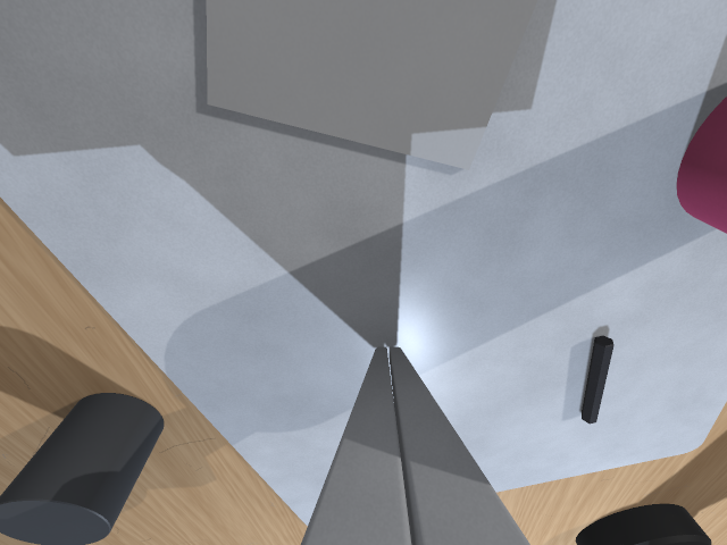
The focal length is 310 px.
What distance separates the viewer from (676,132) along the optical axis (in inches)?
3.56

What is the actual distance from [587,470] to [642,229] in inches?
6.82

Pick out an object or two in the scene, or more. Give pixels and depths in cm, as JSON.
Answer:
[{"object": "cylinder", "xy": [82, 472], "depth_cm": 10.9}]

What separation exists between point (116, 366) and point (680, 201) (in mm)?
217

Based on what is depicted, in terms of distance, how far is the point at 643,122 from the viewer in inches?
3.48

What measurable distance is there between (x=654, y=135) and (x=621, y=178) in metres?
0.013

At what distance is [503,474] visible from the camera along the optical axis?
0.191 m

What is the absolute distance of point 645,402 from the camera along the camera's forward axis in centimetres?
16.1

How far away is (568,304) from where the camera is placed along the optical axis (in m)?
0.122

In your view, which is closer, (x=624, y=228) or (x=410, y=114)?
(x=410, y=114)

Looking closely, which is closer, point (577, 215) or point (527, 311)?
point (577, 215)

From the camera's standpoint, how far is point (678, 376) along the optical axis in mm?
152

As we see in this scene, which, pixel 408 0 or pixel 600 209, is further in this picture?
pixel 600 209

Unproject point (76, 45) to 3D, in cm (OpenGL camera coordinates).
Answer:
(-6.6, 5.2, -7.1)

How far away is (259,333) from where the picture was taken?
0.119 meters

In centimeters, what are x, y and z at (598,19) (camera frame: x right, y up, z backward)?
(5.8, 6.2, -7.5)

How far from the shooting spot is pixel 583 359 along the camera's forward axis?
140mm

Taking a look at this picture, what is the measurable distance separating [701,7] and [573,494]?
0.273 metres
